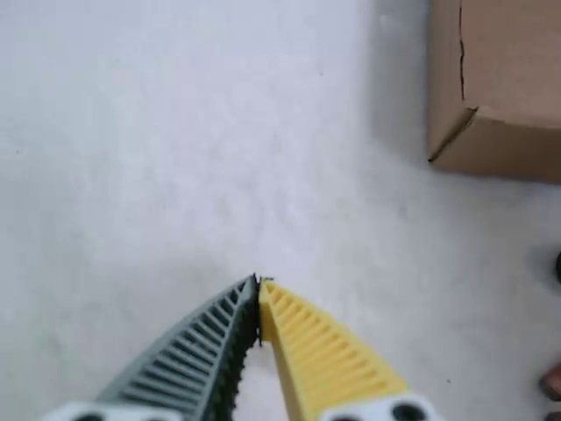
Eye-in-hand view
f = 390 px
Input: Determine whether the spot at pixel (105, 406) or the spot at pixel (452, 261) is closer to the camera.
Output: spot at pixel (105, 406)
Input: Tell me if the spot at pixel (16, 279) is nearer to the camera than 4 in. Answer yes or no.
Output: no
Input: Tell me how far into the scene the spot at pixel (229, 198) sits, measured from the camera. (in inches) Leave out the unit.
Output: 7.0
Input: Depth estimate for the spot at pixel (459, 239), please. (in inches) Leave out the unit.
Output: 6.7
